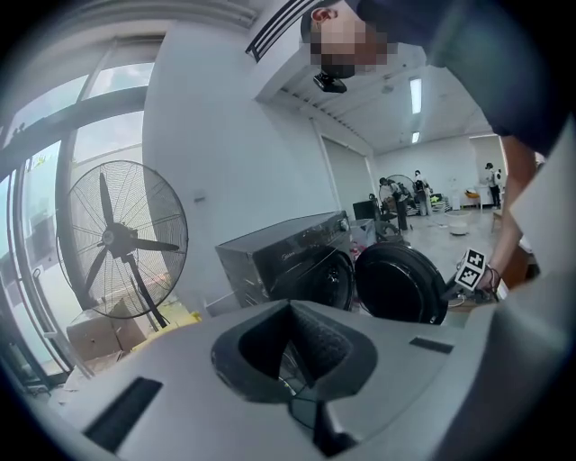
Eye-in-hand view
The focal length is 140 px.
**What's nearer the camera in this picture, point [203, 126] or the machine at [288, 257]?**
The machine at [288, 257].

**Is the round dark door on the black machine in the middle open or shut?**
Open

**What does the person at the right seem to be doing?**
The person seems to be handling the open round door of a dark front-loading machine, using a device with a black and white marker on it.

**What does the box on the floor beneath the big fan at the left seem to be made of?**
Brown cardboard

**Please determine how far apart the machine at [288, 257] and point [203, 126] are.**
1.42 meters.

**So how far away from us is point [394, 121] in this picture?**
2.47 meters.

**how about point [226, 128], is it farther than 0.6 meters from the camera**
Yes.

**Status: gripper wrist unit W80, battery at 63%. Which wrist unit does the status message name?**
W80

